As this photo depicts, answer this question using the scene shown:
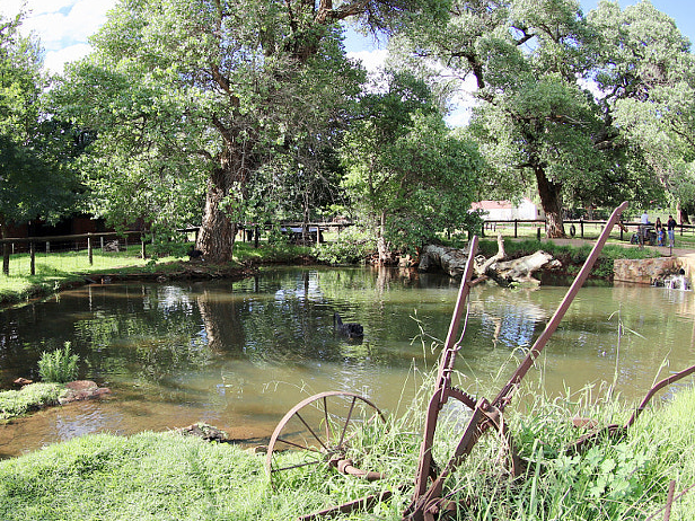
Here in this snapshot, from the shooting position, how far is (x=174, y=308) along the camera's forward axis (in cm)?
1639

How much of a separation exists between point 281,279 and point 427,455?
18151 mm

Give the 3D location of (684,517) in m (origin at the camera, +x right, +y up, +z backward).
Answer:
(1.95, -1.52, -4.67)

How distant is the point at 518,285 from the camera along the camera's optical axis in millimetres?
22289

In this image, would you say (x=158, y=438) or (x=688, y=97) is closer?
(x=158, y=438)

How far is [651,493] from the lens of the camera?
17.4 ft

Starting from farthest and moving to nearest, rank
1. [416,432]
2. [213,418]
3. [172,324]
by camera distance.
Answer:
[172,324] > [213,418] > [416,432]

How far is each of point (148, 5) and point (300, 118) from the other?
6.02 m

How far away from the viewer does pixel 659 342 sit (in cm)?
1404

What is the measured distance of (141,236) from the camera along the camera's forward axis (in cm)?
2569

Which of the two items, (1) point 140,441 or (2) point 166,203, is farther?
(2) point 166,203

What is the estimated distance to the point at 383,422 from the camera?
684cm

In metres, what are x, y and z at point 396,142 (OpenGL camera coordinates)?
(1.29, 3.43, -22.37)

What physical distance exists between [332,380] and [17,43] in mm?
17750

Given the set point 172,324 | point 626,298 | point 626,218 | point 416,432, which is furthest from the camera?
point 626,218

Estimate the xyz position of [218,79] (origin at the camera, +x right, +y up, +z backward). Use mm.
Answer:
(-3667, 5012, -20556)

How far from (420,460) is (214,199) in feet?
61.1

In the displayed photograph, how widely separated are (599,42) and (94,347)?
79.5 ft

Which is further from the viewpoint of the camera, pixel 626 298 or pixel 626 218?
pixel 626 218

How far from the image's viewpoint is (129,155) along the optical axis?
1996cm

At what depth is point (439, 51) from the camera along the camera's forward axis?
27830 mm

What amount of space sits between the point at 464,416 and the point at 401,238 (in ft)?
48.2

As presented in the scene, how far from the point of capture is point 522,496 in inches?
192
